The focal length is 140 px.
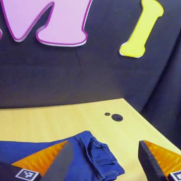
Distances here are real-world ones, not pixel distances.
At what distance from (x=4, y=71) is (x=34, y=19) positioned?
0.174 metres

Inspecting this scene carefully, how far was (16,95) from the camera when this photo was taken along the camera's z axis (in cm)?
39.2

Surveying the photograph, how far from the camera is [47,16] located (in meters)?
0.261

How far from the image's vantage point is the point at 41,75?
38.4 centimetres

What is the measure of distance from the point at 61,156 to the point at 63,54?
321 millimetres

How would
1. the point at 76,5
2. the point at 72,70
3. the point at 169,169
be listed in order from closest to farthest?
1. the point at 169,169
2. the point at 76,5
3. the point at 72,70

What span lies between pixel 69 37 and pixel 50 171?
13.15 inches

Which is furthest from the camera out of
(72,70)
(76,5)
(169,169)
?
(72,70)

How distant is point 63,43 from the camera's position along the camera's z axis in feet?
1.088

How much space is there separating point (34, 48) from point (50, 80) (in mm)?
130

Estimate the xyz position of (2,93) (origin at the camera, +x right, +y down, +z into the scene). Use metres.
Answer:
(-0.277, 0.014, 0.362)

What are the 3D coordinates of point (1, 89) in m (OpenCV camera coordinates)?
(-0.273, 0.000, 0.352)

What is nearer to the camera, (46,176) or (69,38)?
(46,176)

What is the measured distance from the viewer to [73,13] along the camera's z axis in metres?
0.282

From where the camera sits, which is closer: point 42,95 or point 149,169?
point 149,169

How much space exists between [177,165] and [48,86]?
0.413m

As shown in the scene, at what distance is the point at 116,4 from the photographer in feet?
1.008

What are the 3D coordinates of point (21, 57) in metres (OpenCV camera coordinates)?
(-0.182, -0.094, 0.310)

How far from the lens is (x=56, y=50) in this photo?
346 mm

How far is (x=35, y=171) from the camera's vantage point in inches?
2.69

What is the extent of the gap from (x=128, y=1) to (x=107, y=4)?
7.7 centimetres

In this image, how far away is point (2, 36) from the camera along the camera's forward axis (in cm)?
24.6

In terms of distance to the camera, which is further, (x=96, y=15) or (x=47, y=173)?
(x=96, y=15)
